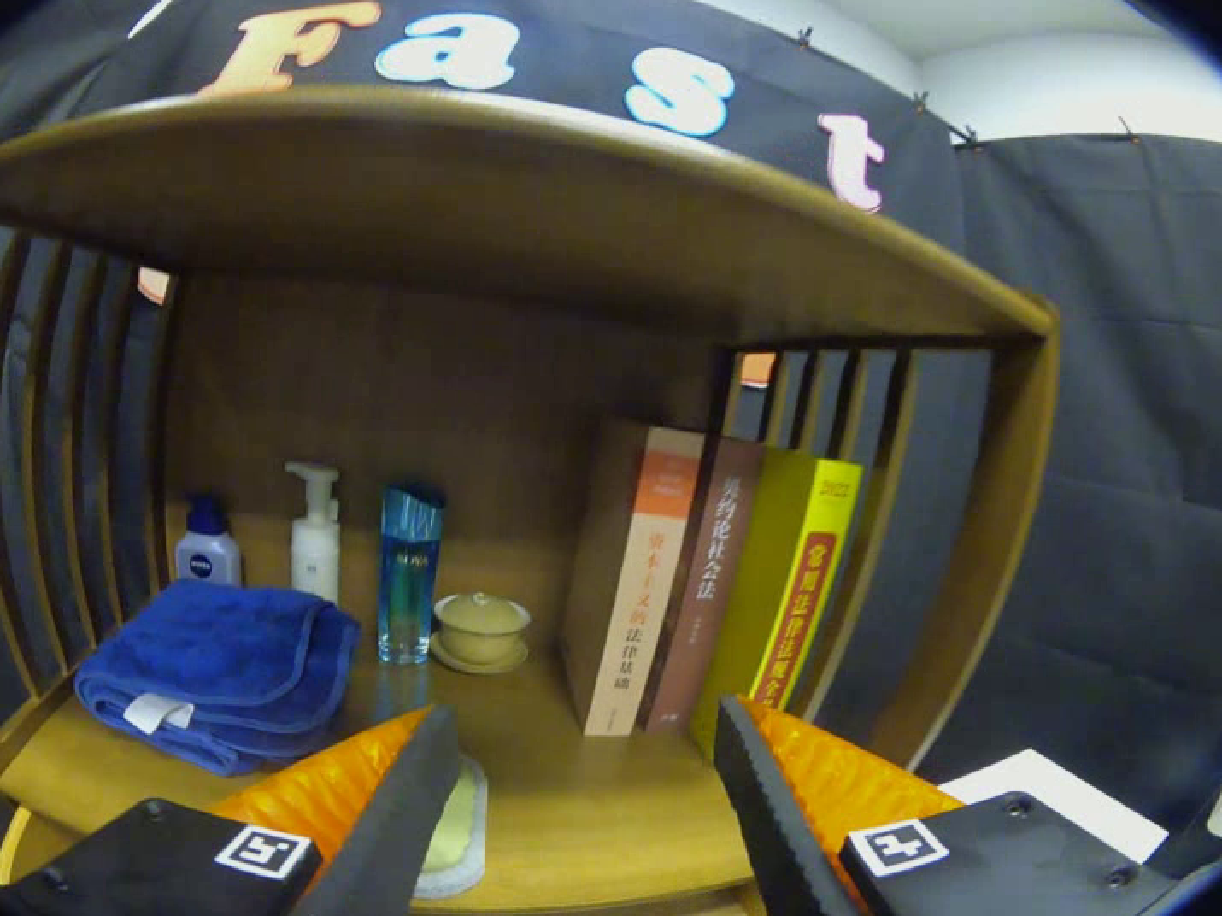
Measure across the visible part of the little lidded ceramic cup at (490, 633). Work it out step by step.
Actual span ≈ 7.9 cm
Edges: (435, 630), (525, 635)
Span in pixels = sqrt((525 - 435)^2 + (635 - 630)^2) = 90 px
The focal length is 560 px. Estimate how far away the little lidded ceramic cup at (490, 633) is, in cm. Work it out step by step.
Distance = focal length * actual span / span in pixels = 560 * 7.9 / 90 = 49.2 cm
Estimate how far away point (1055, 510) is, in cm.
83.7
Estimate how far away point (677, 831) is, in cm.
29.9
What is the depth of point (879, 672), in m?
1.101
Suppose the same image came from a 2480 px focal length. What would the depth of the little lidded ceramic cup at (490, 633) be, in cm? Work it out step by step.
Distance = focal length * actual span / span in pixels = 2480 * 7.9 / 90 = 217.7 cm
